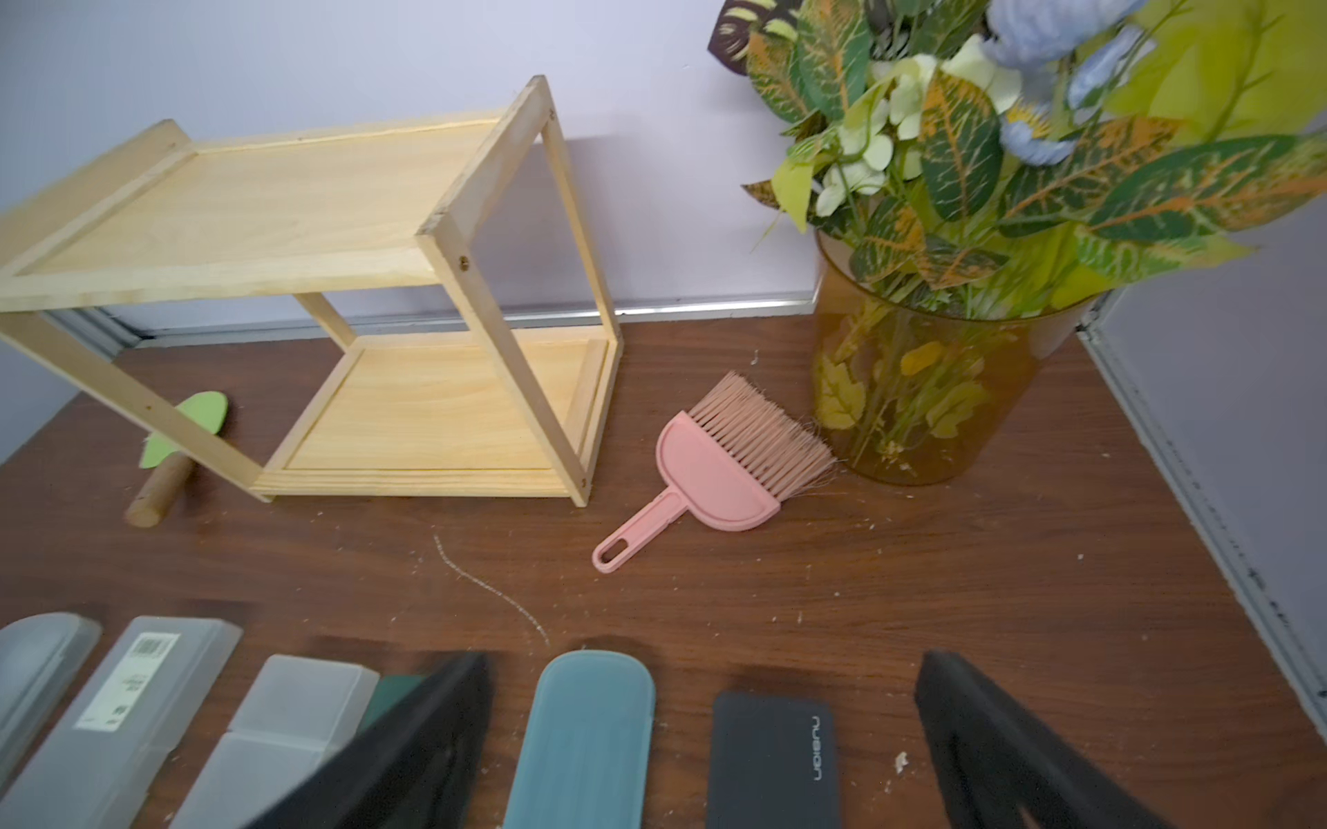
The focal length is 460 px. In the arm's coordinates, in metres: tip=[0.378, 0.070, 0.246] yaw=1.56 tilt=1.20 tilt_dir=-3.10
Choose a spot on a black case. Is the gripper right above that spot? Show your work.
Black case: at (771, 760)
Spot straight below the gripper: (737, 795)
Offset right in the image ~ 0.020 m
Offset up in the image ~ 0.014 m
Image right, in the arm's axes = (cos(yaw), sin(yaw)) = (cos(1.56), sin(1.56)) = (0.011, 1.000)
Image up, in the arm's axes = (-sin(yaw), cos(yaw)) = (-1.000, 0.011)
Move = offset right * image right + offset up * image up = 0.020 * (0.011, 1.000) + 0.014 * (-1.000, 0.011) = (-0.014, 0.020) m
Target = tip + move = (0.378, 0.070) + (-0.014, 0.020) = (0.364, 0.090) m
Distance to move = sqrt((-0.014)**2 + 0.020**2) = 0.024 m
Lined up (within 0.02 m)? 0.024 >= 0.02, so no
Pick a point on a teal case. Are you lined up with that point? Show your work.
Teal case: at (588, 733)
Spot straight below the gripper: (737, 795)
Offset right in the image ~ -0.088 m
Offset up in the image ~ 0.029 m
Image right, in the arm's axes = (cos(yaw), sin(yaw)) = (cos(1.56), sin(1.56)) = (0.011, 1.000)
Image up, in the arm's axes = (-sin(yaw), cos(yaw)) = (-1.000, 0.011)
Move = offset right * image right + offset up * image up = -0.088 * (0.011, 1.000) + 0.029 * (-1.000, 0.011) = (-0.030, -0.088) m
Target = tip + move = (0.378, 0.070) + (-0.030, -0.088) = (0.348, -0.018) m
Distance to move = sqrt((-0.030)**2 + (-0.088)**2) = 0.093 m
Lined up (within 0.02 m)? 0.093 >= 0.02, so no
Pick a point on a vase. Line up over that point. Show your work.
Vase: at (927, 401)
Spot straight below the gripper: (737, 795)
Offset right in the image ~ 0.137 m
Offset up in the image ~ 0.178 m
Image right, in the arm's axes = (cos(yaw), sin(yaw)) = (cos(1.56), sin(1.56)) = (0.011, 1.000)
Image up, in the arm's axes = (-sin(yaw), cos(yaw)) = (-1.000, 0.011)
Move = offset right * image right + offset up * image up = 0.137 * (0.011, 1.000) + 0.178 * (-1.000, 0.011) = (-0.176, 0.139) m
Target = tip + move = (0.378, 0.070) + (-0.176, 0.139) = (0.202, 0.209) m
Distance to move = sqrt((-0.176)**2 + 0.139**2) = 0.224 m
Already lined up (within 0.02 m)? 0.224 >= 0.02, so no
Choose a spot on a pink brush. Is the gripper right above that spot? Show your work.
Pink brush: at (717, 467)
Spot straight below the gripper: (737, 795)
Offset right in the image ~ -0.001 m
Offset up in the image ~ 0.208 m
Image right, in the arm's axes = (cos(yaw), sin(yaw)) = (cos(1.56), sin(1.56)) = (0.011, 1.000)
Image up, in the arm's axes = (-sin(yaw), cos(yaw)) = (-1.000, 0.011)
Move = offset right * image right + offset up * image up = -0.001 * (0.011, 1.000) + 0.208 * (-1.000, 0.011) = (-0.208, 0.001) m
Target = tip + move = (0.378, 0.070) + (-0.208, 0.001) = (0.170, 0.071) m
Distance to move = sqrt((-0.208)**2 + 0.001**2) = 0.208 m
Lined up (within 0.02 m)? 0.208 >= 0.02, so no
